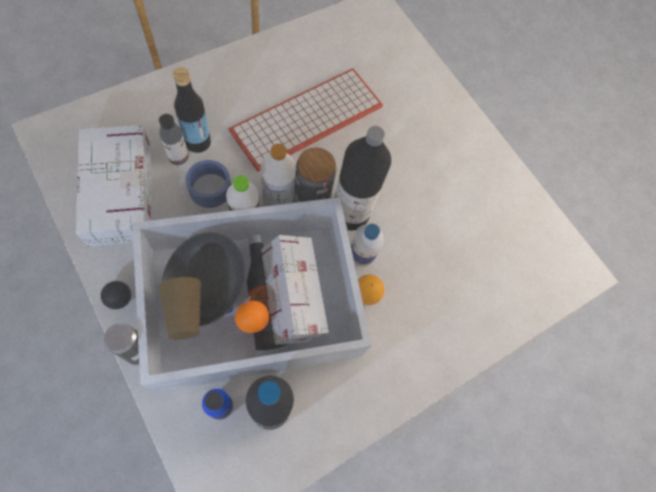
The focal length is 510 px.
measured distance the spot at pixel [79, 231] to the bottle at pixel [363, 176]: 561 mm
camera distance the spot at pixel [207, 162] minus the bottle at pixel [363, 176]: 191 mm
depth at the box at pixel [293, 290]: 934 mm
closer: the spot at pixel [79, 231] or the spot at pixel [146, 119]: the spot at pixel [79, 231]
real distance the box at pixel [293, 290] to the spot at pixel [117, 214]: 390 mm
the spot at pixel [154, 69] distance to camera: 1964 mm
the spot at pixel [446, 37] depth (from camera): 2173 mm
